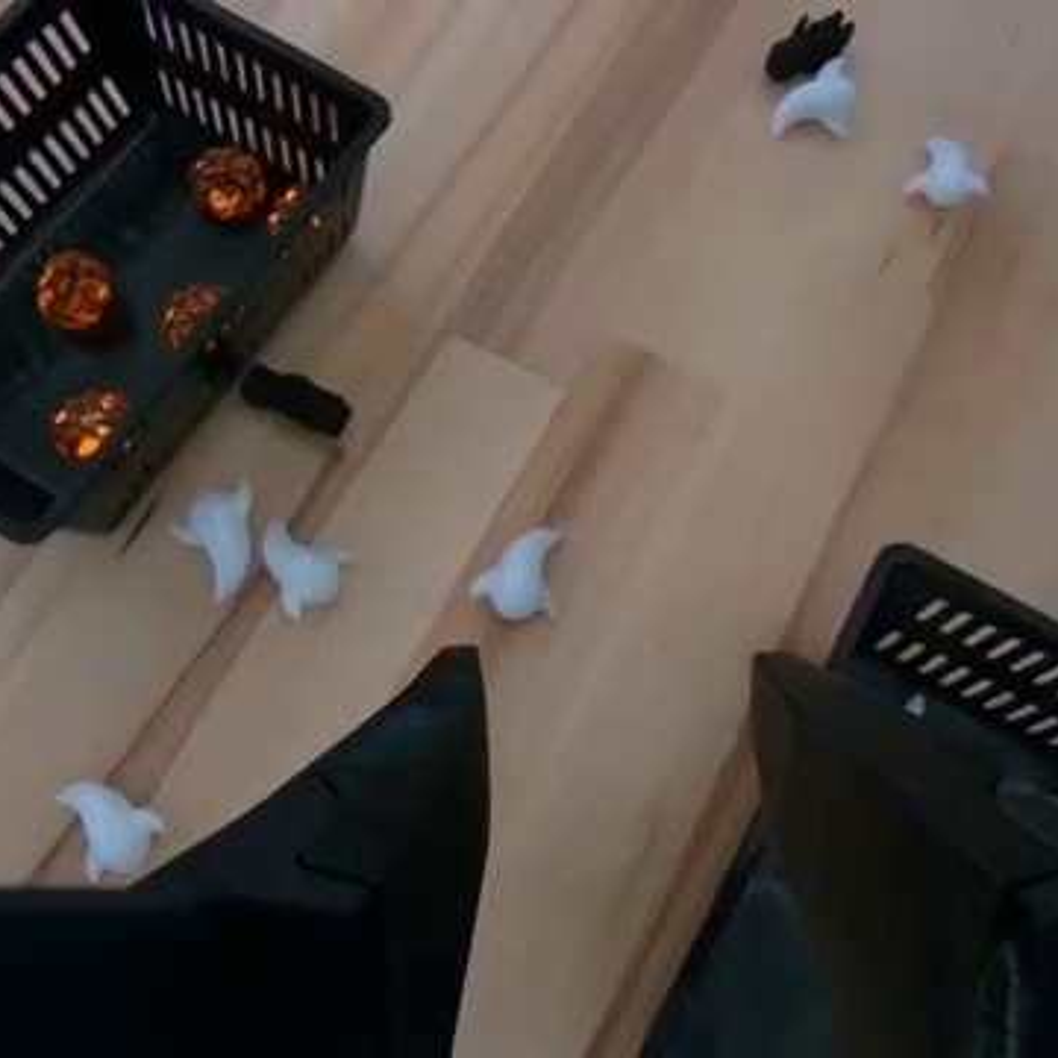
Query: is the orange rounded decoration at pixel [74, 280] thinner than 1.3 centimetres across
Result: No.
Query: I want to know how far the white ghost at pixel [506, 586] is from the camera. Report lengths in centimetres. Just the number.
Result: 27.3
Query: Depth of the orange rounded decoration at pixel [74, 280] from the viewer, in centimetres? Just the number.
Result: 29.1
